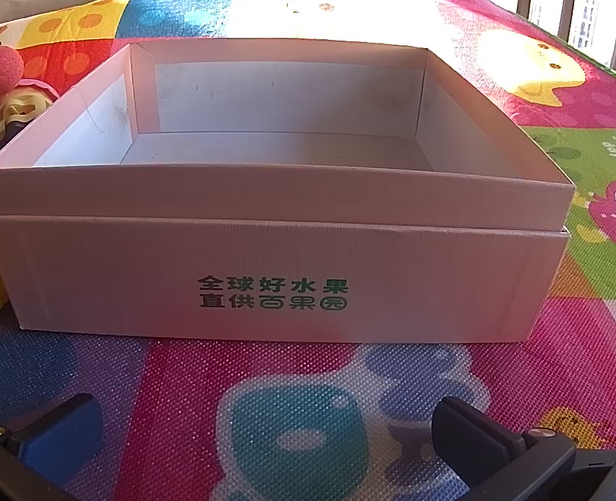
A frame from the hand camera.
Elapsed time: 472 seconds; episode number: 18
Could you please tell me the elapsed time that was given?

472 seconds

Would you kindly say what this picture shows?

The picture shows an open, empty pink cardboard box with green Chinese writing on its front, sitting on a colourful patterned mat between two dark gripper fingers.

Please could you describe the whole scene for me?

An open pink box with a pale interior and green Chinese characters on the front rests on a brightly coloured, cartoon-patterned surface. Two dark gripper fingers reach in from the bottom corners, and part of a toy-like object with a pink top is visible at the left edge. Bright light falls on the far side of the surface, and some railings can be seen at the upper right.

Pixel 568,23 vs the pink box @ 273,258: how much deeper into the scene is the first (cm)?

250.3

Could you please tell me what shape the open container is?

Rectangular, with an open top

